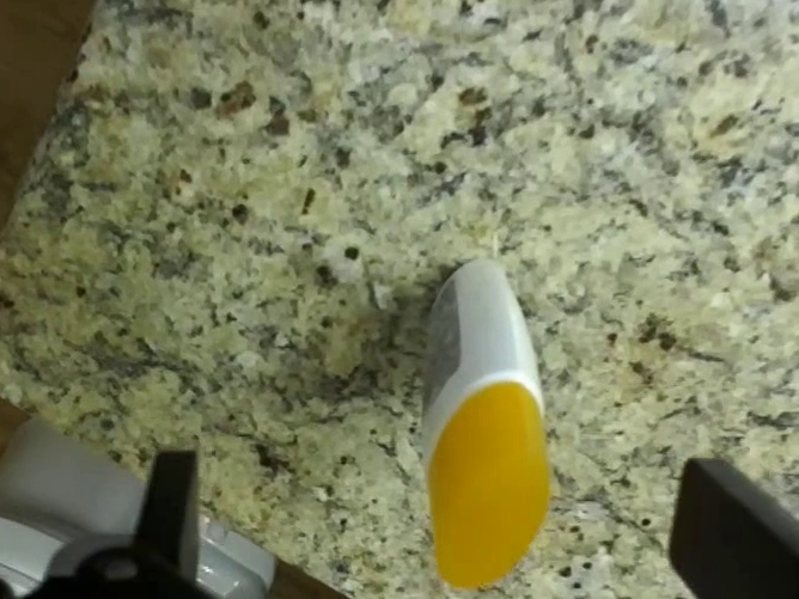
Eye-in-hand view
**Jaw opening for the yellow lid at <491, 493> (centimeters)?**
3 cm

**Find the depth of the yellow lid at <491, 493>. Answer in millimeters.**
172 mm

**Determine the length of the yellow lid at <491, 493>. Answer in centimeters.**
4 cm

